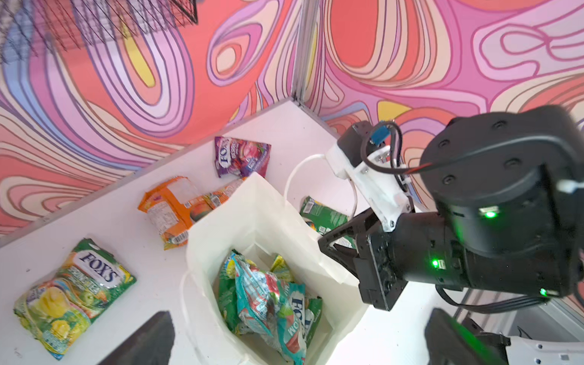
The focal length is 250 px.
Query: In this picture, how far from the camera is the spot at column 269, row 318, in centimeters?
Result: 36.9
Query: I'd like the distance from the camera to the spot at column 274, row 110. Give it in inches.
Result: 33.1
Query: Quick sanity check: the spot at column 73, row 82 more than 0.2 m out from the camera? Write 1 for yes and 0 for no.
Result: 1
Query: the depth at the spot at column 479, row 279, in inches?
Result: 7.1
